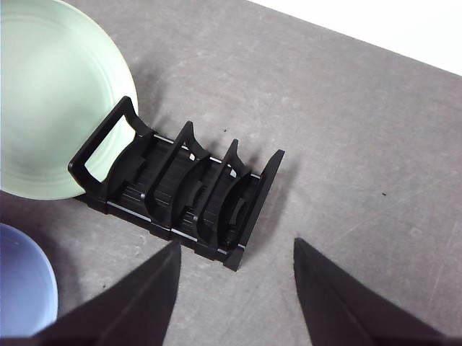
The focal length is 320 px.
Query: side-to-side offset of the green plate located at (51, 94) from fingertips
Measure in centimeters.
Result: Left 19.7 cm.
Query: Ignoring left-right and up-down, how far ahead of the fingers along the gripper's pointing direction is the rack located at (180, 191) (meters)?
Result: Approximately 0.231 m.
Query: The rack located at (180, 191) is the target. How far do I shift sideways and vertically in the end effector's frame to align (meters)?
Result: Left 0.065 m, down 0.082 m.
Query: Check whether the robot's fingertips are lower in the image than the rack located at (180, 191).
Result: Yes.
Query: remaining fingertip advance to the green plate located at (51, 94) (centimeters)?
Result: Approximately 25.0 cm.
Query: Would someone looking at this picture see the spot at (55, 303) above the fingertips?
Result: No.
